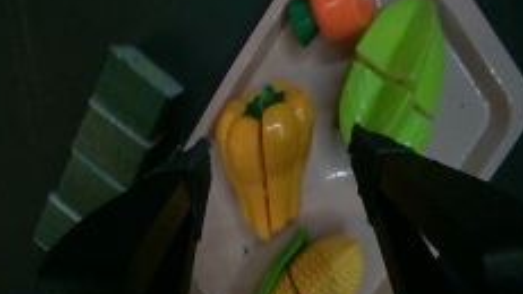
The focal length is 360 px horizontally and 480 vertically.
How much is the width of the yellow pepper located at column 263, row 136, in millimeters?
43 millimeters
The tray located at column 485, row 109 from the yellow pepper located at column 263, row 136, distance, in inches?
5.6 inches
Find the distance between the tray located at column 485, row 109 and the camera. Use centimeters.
21.4 centimeters
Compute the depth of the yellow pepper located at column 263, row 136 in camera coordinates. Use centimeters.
16.8 centimeters
